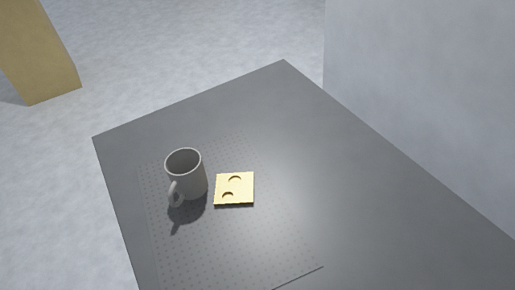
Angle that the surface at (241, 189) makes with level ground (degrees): 1
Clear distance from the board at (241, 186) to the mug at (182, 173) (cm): 2
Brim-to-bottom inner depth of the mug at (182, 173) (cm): 8
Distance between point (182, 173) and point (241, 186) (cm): 13
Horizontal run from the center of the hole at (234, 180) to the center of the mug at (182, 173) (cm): 9
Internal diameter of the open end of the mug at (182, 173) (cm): 7
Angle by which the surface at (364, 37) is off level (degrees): 90
